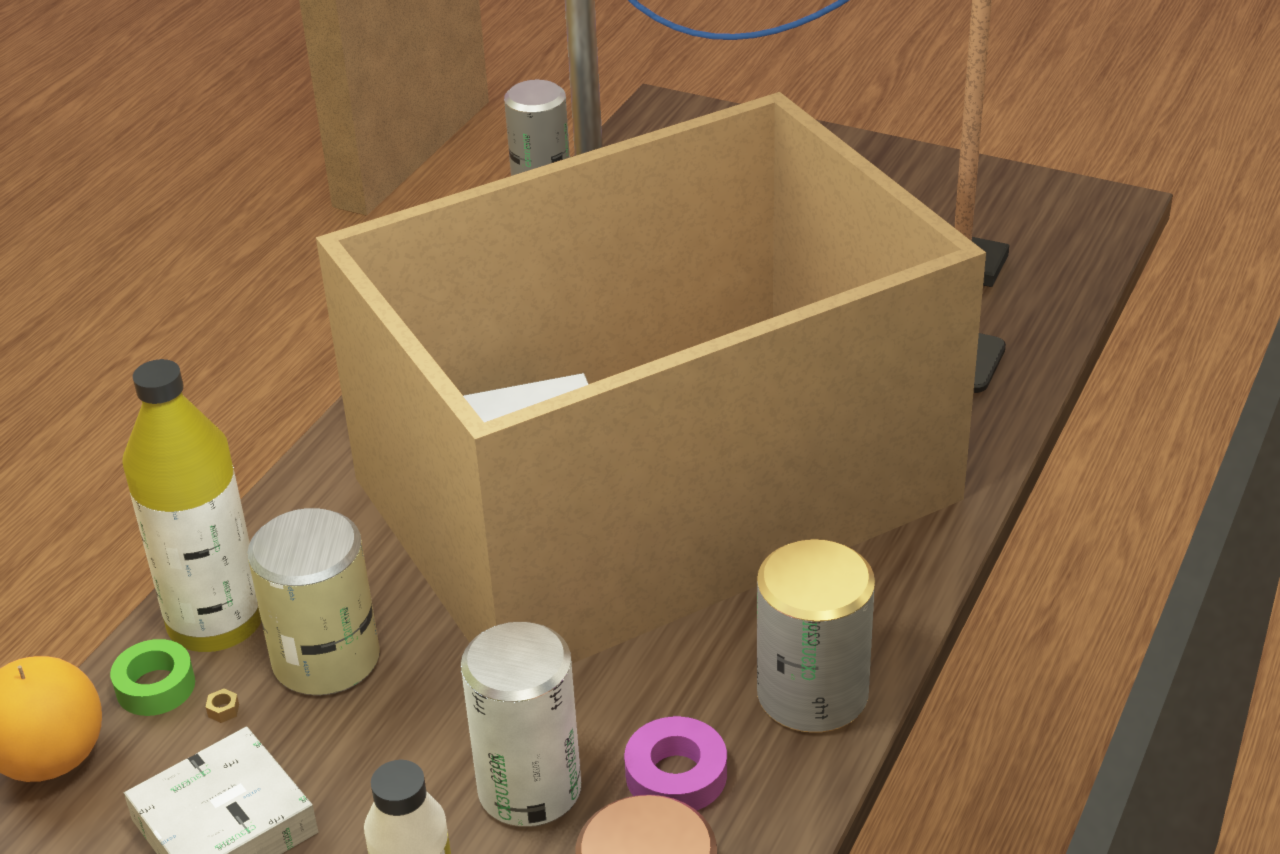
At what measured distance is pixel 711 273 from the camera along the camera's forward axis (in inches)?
60.74

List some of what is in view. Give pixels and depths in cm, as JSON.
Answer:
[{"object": "nut", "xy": [220, 700], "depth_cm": 131.1}]

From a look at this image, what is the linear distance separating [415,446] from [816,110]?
2.392 metres

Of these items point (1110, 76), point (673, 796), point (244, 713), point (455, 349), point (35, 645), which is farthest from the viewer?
point (1110, 76)

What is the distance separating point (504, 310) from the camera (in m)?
1.459

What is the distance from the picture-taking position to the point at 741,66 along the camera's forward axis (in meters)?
3.712

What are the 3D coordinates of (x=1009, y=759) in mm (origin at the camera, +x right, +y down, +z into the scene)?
(445, 400, 2347)

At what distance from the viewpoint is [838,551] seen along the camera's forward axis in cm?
124.8

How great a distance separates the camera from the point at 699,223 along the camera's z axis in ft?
4.947

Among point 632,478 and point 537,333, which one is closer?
point 632,478

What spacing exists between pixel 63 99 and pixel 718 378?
9.104 ft

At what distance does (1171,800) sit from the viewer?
1.385m

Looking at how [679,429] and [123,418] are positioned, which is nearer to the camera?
[679,429]

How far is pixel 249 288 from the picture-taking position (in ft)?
10.460

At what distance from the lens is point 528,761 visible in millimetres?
1179

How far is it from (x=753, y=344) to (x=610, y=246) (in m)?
0.260

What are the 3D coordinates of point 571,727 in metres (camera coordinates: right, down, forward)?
(-0.042, 0.184, 1.191)

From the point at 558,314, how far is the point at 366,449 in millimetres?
181
